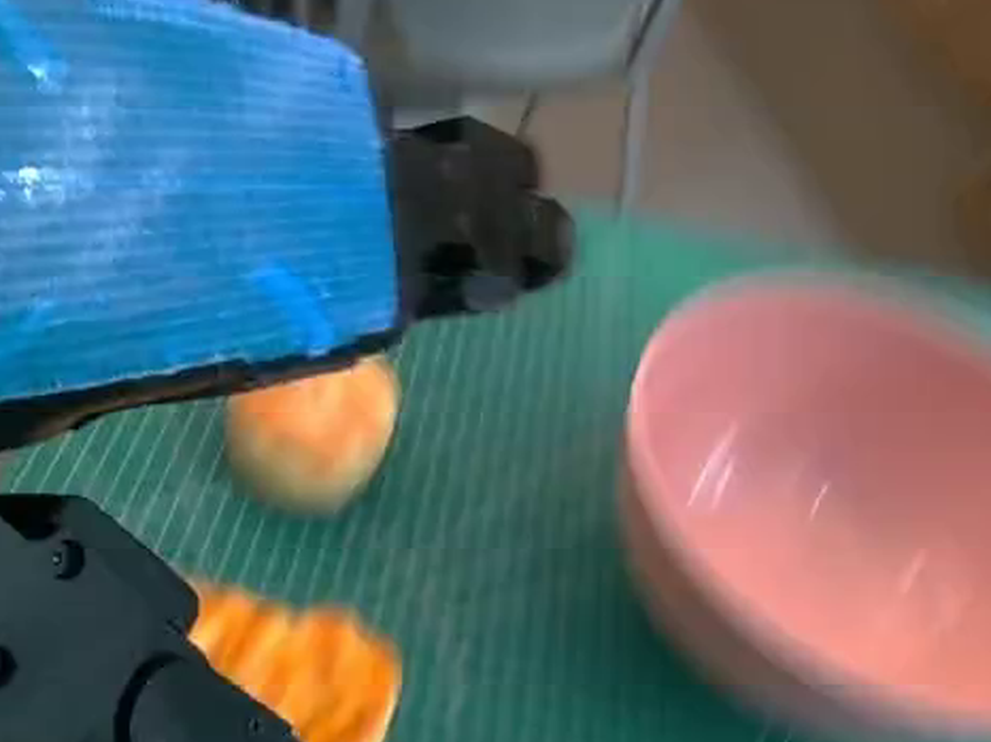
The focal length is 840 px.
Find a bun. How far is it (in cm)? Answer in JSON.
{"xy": [311, 436], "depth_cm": 33.8}
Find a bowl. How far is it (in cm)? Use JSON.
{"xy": [860, 532], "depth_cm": 36.7}
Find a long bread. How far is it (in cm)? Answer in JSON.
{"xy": [298, 683], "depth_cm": 27.5}
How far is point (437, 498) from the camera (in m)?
0.378
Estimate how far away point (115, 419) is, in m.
0.383
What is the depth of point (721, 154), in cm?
176.0
